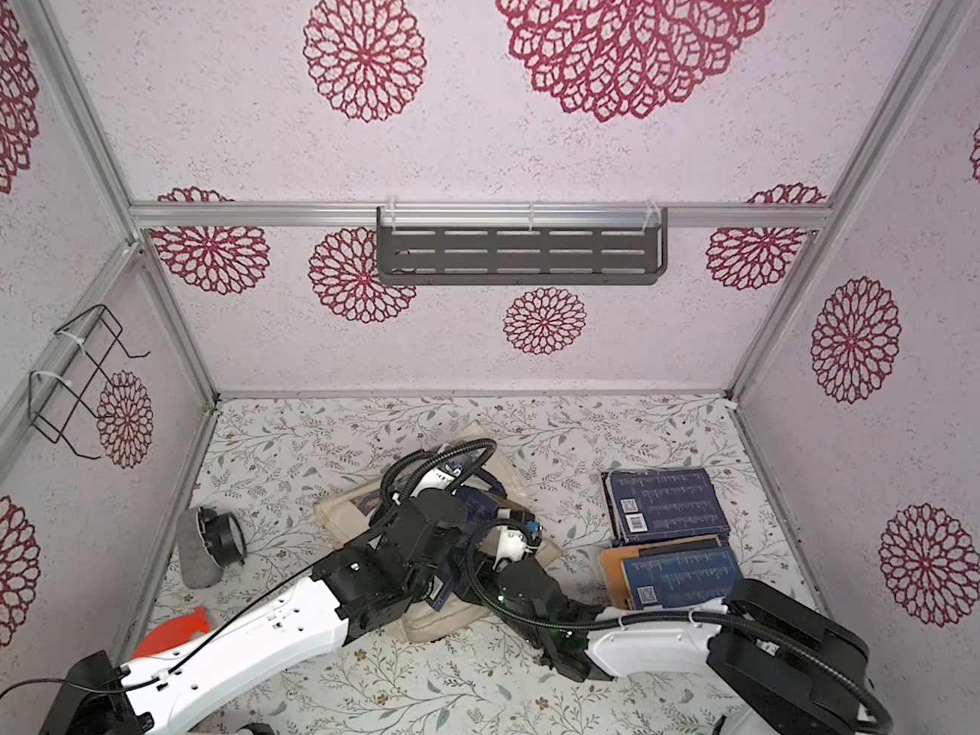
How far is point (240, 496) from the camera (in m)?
1.066
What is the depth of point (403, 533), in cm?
55.8
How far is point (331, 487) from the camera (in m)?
1.080
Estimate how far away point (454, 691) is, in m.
0.842
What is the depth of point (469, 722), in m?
0.814
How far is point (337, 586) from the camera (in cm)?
53.6
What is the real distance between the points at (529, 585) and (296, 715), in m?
0.429
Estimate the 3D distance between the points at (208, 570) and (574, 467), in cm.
69.8
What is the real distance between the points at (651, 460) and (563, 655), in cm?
58.2
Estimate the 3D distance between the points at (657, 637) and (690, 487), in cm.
52.0
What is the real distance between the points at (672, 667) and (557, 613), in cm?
14.4
